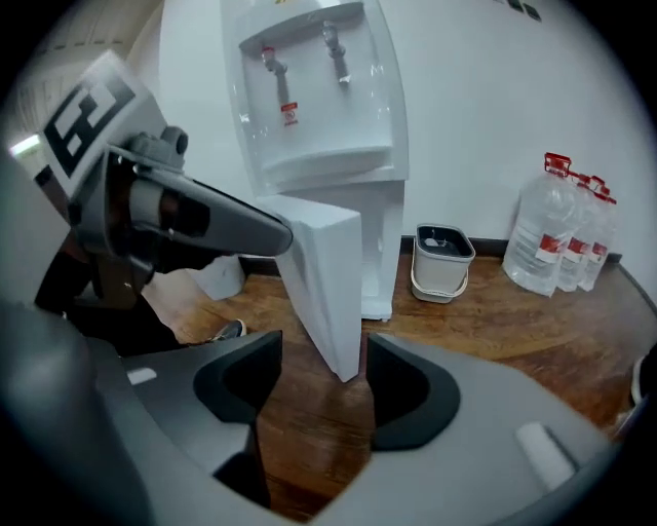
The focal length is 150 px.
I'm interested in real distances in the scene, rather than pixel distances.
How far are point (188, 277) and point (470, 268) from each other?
5.007ft

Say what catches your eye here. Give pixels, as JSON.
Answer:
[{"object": "door", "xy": [325, 276]}]

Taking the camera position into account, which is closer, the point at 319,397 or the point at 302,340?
the point at 319,397

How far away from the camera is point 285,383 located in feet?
1.07

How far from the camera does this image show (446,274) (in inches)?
14.87

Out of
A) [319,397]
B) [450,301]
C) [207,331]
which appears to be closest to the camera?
[319,397]

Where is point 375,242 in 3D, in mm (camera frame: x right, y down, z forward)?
(108, -35, 346)

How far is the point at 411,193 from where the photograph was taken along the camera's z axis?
54.9 cm

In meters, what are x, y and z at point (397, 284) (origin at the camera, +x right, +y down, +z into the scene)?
(0.248, 0.092, 0.520)

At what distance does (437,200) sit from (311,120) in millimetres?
563

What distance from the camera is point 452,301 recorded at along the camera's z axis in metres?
0.41

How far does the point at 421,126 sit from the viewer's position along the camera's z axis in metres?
0.40

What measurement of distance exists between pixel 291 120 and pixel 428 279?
527 millimetres

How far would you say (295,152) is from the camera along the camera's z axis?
0.867 ft

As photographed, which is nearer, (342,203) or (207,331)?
(342,203)

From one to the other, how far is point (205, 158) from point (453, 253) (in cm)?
101.5

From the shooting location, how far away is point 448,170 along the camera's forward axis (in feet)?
1.48

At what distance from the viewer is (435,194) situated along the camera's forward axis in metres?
0.52
